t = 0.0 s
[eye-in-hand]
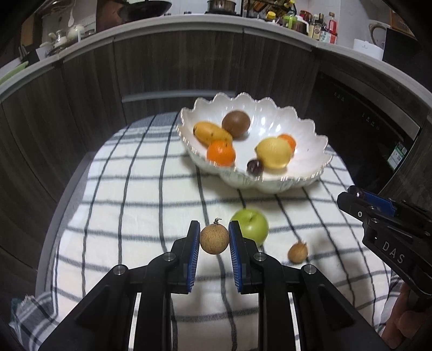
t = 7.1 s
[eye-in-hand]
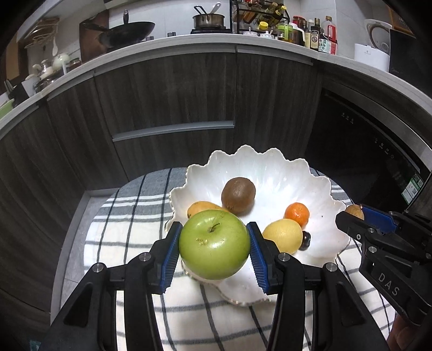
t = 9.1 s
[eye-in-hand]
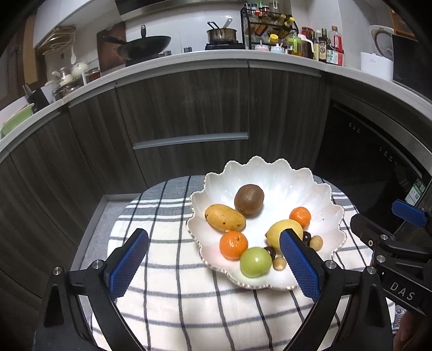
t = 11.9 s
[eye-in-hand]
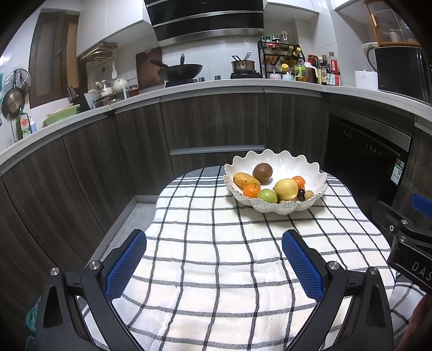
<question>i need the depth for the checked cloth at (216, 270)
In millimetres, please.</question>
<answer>262 millimeters</answer>
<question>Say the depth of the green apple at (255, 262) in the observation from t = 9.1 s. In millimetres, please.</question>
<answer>212 millimeters</answer>
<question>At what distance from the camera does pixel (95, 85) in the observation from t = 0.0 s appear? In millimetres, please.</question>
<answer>583 millimeters</answer>
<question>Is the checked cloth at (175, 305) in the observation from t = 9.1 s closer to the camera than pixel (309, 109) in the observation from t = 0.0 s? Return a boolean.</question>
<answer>True</answer>
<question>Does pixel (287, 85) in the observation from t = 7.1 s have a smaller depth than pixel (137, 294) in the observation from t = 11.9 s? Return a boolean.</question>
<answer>False</answer>
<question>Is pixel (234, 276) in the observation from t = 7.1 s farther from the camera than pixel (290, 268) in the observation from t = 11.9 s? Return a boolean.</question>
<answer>False</answer>
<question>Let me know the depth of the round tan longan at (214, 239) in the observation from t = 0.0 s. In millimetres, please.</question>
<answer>106 millimeters</answer>
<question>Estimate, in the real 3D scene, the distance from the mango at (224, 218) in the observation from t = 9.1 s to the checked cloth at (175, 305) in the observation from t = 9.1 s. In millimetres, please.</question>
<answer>174 millimeters</answer>
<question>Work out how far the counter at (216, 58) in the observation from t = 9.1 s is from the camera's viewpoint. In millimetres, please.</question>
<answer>508 millimeters</answer>
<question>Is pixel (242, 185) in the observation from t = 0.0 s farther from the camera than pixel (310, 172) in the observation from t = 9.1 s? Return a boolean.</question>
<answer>False</answer>
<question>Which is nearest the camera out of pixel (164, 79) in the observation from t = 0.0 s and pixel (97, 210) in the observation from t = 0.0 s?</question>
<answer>Pixel (97, 210) in the observation from t = 0.0 s</answer>
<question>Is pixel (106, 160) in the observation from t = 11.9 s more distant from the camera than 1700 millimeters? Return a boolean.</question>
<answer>False</answer>
